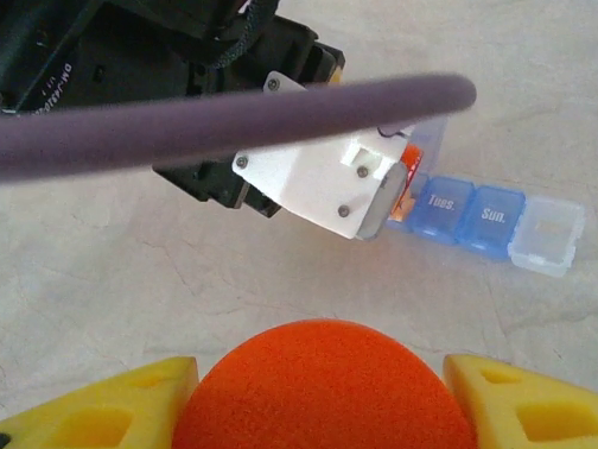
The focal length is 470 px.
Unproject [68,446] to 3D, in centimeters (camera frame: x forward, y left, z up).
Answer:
(7.1, 3.5, -3.3)

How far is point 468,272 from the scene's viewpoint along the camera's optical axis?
0.887 ft

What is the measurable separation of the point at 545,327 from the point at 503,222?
0.188 feet

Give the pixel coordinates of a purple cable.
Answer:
[198, 122]

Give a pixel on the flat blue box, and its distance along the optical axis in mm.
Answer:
[483, 220], 259 mm

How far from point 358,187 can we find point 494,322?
0.11 metres

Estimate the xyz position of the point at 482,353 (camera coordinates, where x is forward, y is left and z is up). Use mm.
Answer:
(244, -96, -67)

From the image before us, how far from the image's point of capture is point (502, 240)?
250mm

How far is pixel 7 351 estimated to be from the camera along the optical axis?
383 millimetres

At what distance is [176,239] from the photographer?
378 mm

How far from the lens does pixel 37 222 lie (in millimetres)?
469

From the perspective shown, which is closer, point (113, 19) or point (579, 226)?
point (113, 19)

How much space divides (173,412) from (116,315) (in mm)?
307

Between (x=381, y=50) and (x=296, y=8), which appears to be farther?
(x=296, y=8)

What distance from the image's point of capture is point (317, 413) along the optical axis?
7.5 centimetres

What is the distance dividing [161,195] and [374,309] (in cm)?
22.9

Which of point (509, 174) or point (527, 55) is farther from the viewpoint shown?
point (527, 55)

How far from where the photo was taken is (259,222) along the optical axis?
0.35m

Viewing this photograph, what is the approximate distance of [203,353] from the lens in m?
0.31
